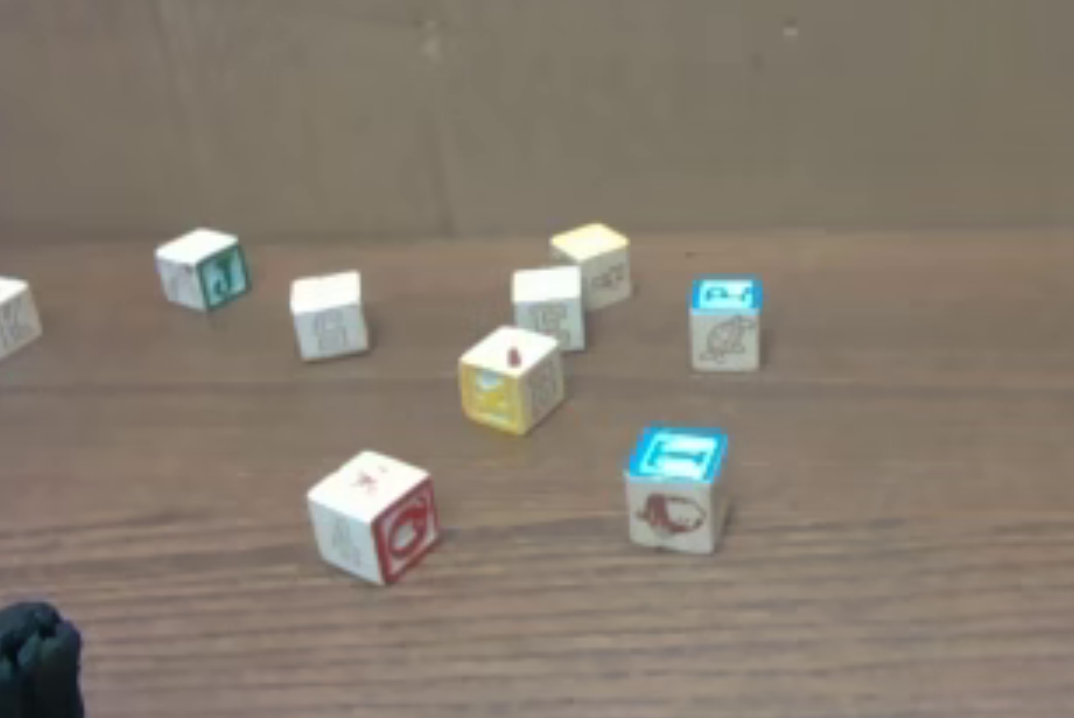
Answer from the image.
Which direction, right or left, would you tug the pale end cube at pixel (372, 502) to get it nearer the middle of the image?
right
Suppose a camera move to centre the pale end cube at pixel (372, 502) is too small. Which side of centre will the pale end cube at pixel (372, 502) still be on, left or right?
left
